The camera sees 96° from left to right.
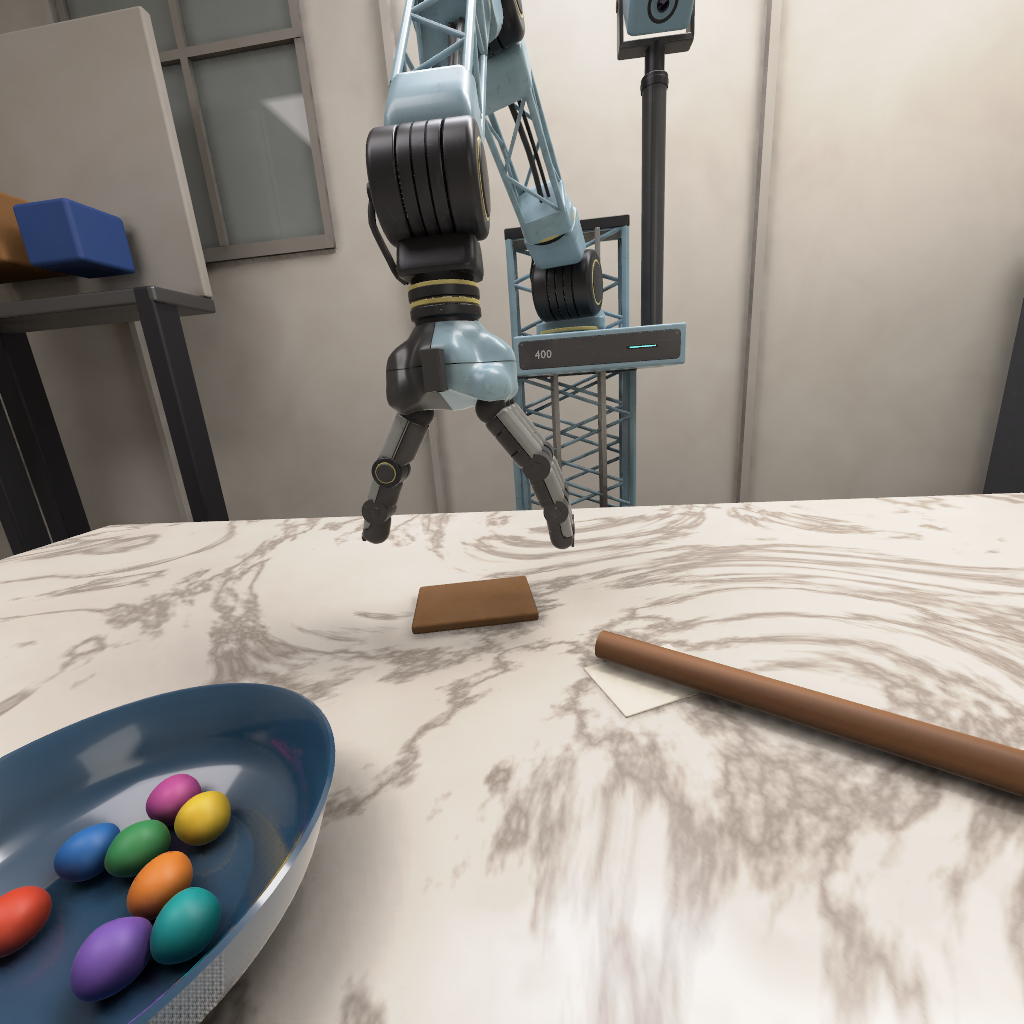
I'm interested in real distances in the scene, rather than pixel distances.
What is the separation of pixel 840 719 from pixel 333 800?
295mm

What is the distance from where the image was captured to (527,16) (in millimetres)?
1597

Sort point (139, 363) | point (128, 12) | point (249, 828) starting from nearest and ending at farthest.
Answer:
1. point (249, 828)
2. point (128, 12)
3. point (139, 363)

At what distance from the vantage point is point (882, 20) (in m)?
1.492

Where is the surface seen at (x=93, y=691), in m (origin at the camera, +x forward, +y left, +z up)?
(0.377, 0.343, -0.147)

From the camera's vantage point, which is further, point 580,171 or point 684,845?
point 580,171

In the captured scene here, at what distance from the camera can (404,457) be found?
419 mm

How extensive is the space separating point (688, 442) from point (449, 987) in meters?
1.963

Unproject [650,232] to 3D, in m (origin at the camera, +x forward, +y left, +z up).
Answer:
(1.070, -0.322, 0.650)

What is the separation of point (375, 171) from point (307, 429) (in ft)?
6.442

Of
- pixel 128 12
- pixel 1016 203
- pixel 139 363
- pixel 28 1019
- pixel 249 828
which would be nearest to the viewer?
pixel 28 1019

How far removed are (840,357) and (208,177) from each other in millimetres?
2584

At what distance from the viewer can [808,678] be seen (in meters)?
0.331

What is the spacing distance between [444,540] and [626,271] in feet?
2.728

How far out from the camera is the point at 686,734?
288 mm

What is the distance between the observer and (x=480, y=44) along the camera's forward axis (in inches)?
18.90

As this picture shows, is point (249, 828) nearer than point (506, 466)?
Yes

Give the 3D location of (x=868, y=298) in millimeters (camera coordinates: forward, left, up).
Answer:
(1707, -1322, 792)

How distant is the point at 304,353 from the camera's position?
2.010 metres

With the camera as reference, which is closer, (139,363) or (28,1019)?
(28,1019)

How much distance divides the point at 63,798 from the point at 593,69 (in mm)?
2251

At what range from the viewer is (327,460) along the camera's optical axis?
2133 mm

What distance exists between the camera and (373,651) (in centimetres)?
40.7
